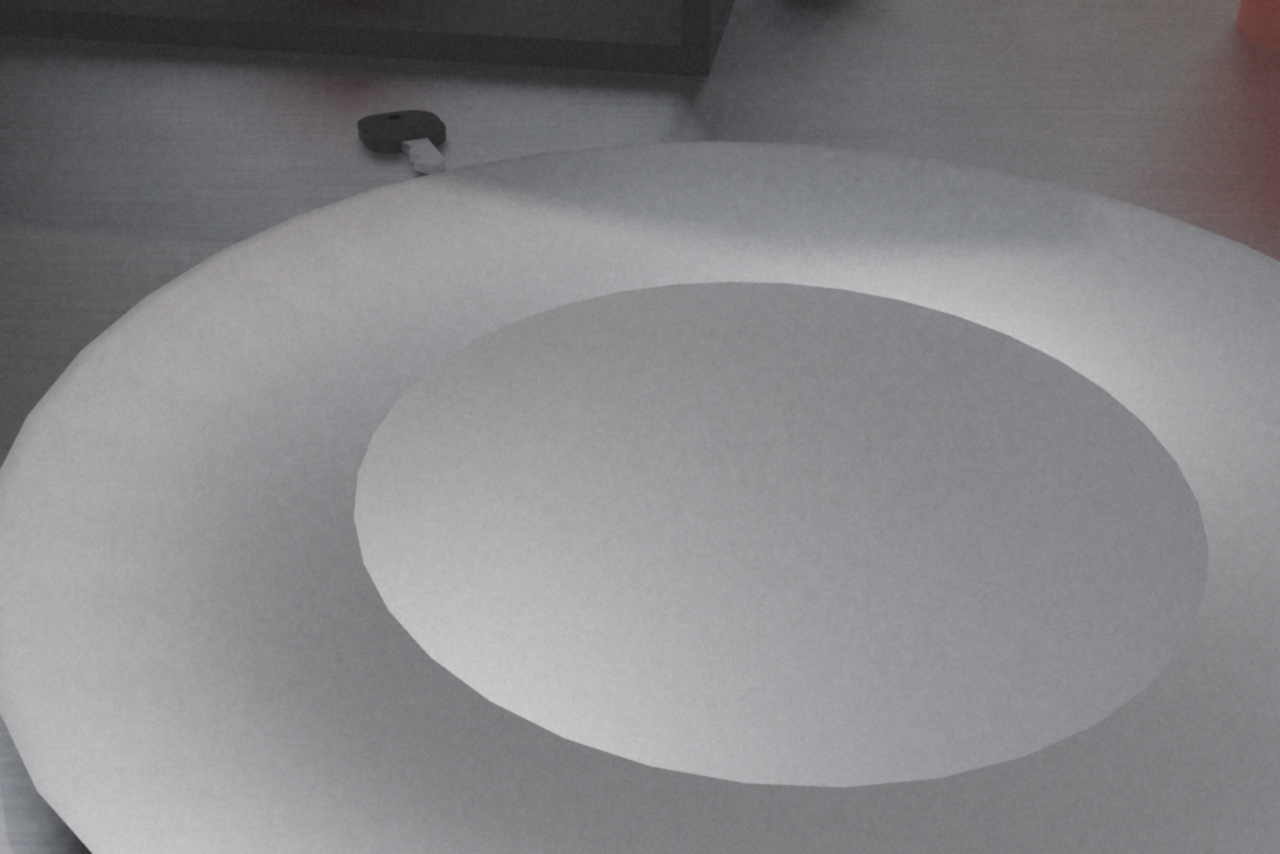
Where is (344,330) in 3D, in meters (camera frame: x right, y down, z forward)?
(-0.057, -0.019, 0.249)

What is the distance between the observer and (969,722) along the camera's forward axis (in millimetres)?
172

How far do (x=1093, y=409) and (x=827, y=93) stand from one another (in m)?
0.19

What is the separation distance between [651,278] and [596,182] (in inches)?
1.40

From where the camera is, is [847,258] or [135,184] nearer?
[847,258]

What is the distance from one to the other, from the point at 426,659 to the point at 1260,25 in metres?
0.40

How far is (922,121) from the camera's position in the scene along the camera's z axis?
0.38 metres

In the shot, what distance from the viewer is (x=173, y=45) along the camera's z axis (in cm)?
43.4

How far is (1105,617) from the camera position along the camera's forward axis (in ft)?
0.62

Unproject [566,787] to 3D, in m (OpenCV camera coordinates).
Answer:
(-0.009, 0.044, 0.158)

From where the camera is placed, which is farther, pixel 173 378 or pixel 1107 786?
pixel 173 378

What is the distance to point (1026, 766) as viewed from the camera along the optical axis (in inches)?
6.49

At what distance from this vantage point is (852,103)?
0.39 m

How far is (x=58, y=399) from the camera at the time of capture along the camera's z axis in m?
0.21

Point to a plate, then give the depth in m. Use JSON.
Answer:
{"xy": [665, 523], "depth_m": 0.208}

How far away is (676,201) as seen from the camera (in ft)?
0.98

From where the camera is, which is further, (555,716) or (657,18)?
(657,18)

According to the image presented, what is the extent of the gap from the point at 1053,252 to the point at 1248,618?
11.2 centimetres
